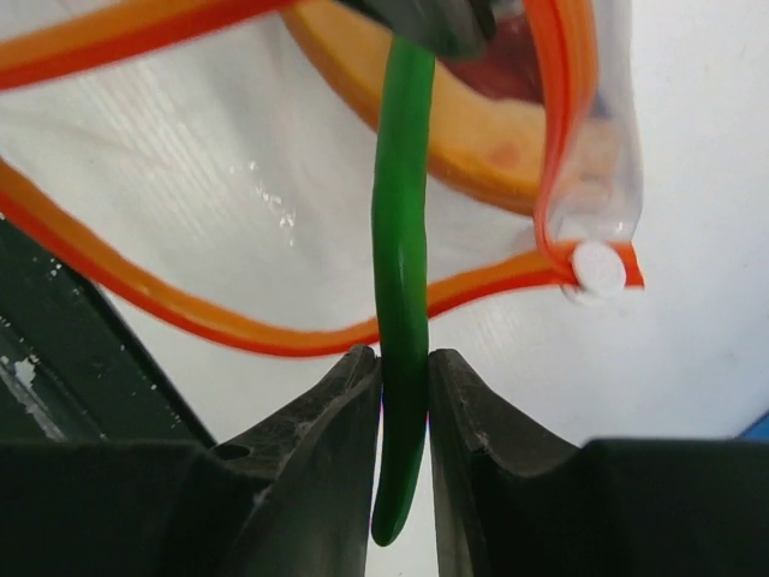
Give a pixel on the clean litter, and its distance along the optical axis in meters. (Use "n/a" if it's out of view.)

n/a

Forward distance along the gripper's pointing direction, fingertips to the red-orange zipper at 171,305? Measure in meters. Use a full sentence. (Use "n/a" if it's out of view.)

The axial distance from the jaws to the red-orange zipper at 171,305 is 0.103 meters.

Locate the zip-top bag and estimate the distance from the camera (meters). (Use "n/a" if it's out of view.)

207,158, 0.282 meters

